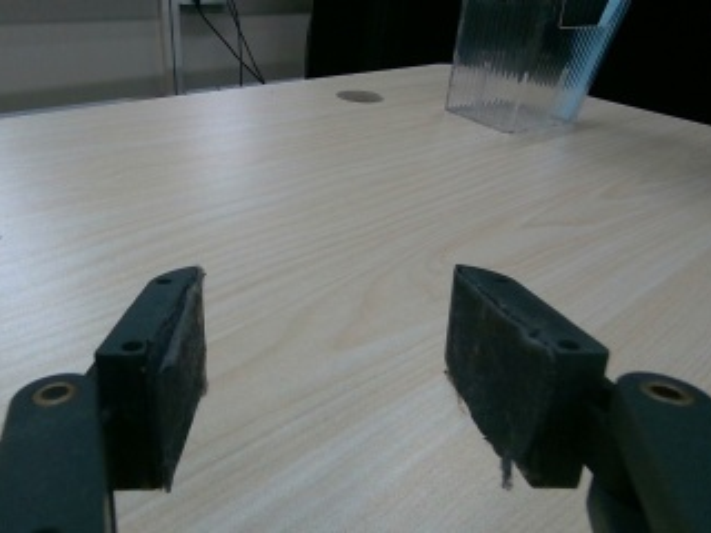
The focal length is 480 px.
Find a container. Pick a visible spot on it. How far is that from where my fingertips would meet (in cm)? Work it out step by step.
Where the fingertips would meet: pixel (330, 299), depth ≈ 11.4 cm
Container: pixel (512, 67), depth ≈ 39.3 cm
Forward = object depth - fingertip depth = 39.3 - 11.4 = 27.9 cm
Right of the fingertips ≈ 17.3 cm
Down from the fingertips ≈ -17.1 cm
Straight-line distance = √(forward² + right² + down²) = √(27.9² + 17.3² + (-17.1)²) = 37.0 cm
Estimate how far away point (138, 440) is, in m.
0.069
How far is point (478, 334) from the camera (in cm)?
8.9
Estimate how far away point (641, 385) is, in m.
0.064
